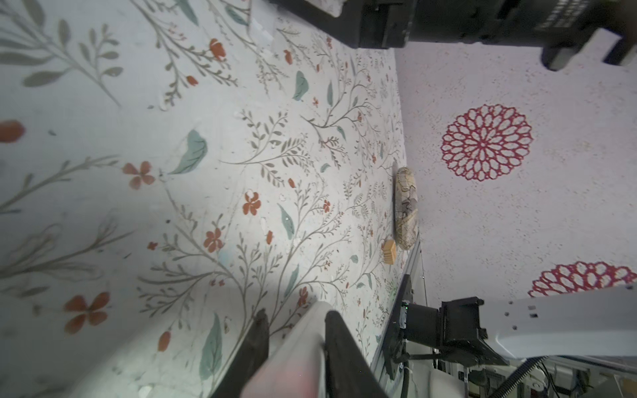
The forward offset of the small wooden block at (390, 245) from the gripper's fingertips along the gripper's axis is 25 centimeters.
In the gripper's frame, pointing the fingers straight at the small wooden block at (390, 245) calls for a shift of 16 centimeters to the right and 16 centimeters down.
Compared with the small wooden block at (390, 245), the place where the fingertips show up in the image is lower.
